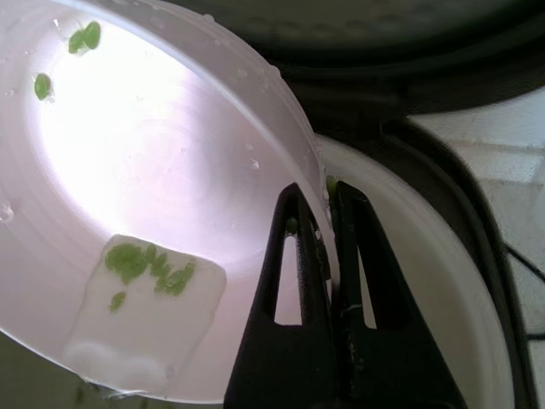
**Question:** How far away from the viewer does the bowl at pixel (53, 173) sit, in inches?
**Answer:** About 6.1 inches

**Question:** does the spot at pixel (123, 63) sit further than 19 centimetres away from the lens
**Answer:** No

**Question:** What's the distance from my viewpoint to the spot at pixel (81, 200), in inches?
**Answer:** About 6.4 inches

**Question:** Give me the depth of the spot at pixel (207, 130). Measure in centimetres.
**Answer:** About 14.7 centimetres

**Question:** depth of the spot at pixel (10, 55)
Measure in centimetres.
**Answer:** About 12.5 centimetres

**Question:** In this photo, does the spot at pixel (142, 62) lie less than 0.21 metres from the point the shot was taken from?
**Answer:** Yes

